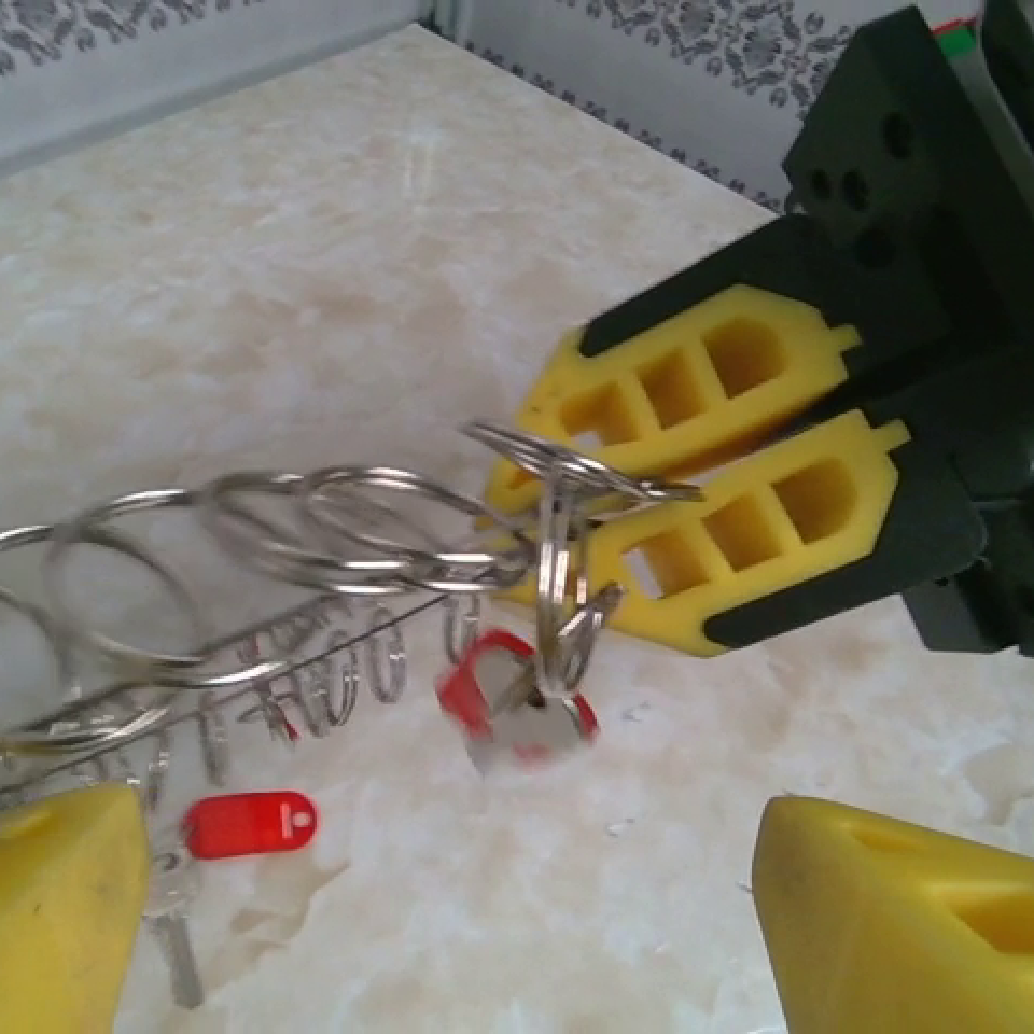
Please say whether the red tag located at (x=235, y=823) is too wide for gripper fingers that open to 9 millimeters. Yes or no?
yes
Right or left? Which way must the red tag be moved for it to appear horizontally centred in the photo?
right
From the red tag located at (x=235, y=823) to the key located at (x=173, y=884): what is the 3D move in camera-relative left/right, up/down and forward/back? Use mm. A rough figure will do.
20 millimeters to the left, 18 millimeters down, 8 millimeters back
